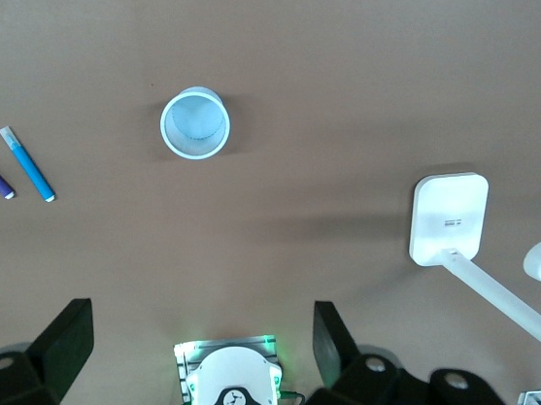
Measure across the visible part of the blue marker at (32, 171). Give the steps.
Physical span ≈ 13.5 cm
Edges: (3, 127), (52, 201)
Apparent span = √((52 − 3)² + (201 − 127)²) = 89 px
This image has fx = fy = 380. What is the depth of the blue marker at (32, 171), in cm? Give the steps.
Depth = focal length × physical span / apparent span = 380 × 13.5 / 89 = 57.6 cm
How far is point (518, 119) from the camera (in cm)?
60.4
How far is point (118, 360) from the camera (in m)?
0.73
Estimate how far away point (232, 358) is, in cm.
69.4
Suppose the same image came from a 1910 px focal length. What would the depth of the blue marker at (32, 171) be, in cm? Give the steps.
Depth = focal length × physical span / apparent span = 1910 × 13.5 / 89 = 289.7 cm
